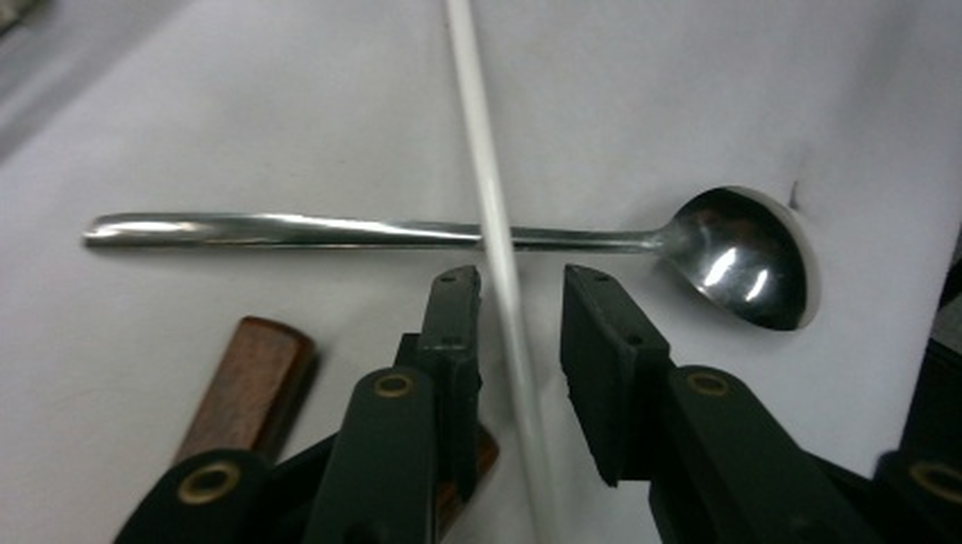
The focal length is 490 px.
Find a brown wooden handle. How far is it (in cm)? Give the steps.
Position in the image: (248, 406)
Opposite edges: (209, 384), (291, 423)
Span in pixels = sqrt((291 - 209)^2 + (423 - 384)^2) = 91 px
Physical span: about 1.9 cm
Depth = focal length * physical span / span in pixels = 490 * 1.9 / 91 = 10.2 cm
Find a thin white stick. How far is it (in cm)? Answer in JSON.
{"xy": [495, 230], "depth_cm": 11.5}
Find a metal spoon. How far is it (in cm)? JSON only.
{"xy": [733, 243], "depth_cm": 11.8}
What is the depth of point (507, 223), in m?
0.120
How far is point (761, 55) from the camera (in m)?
0.152
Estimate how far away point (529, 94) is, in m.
0.139
